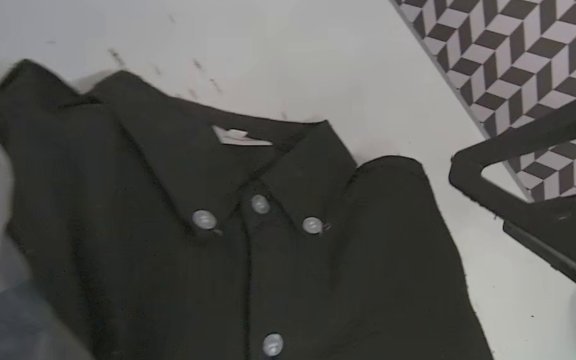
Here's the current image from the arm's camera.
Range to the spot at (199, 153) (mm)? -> Approximately 249 mm.
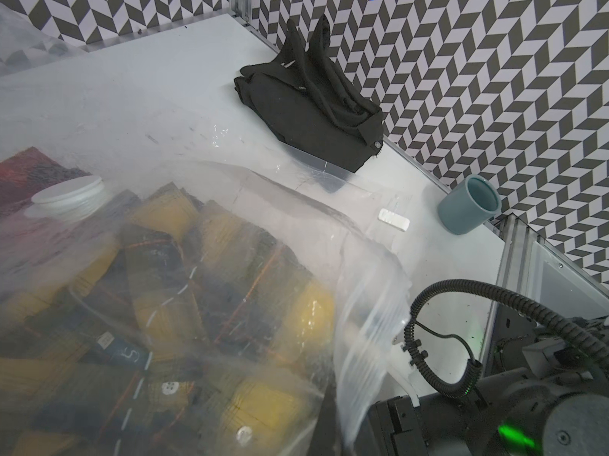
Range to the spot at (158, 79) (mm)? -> Approximately 445 mm.
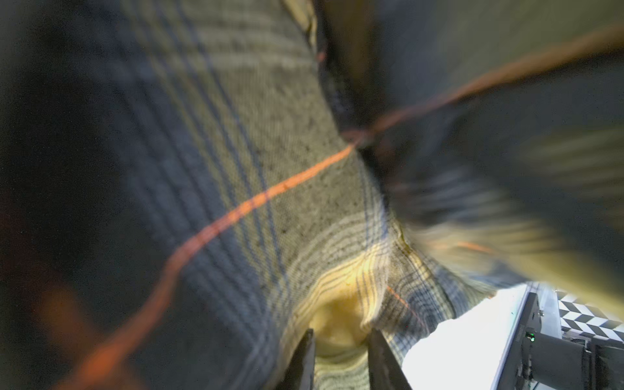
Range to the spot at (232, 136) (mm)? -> Approximately 50 mm.
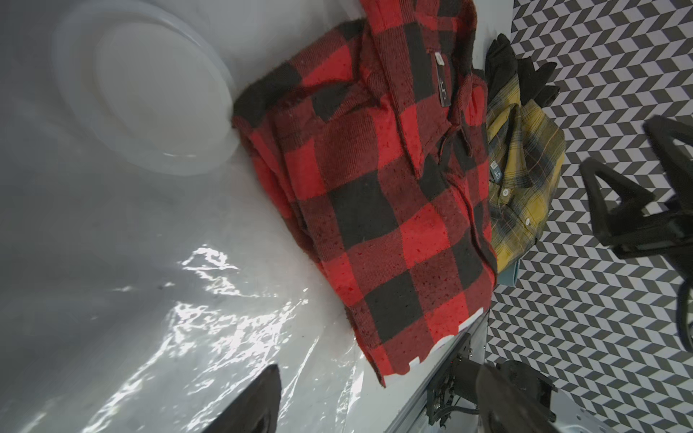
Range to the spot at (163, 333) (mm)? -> Approximately 115 mm.
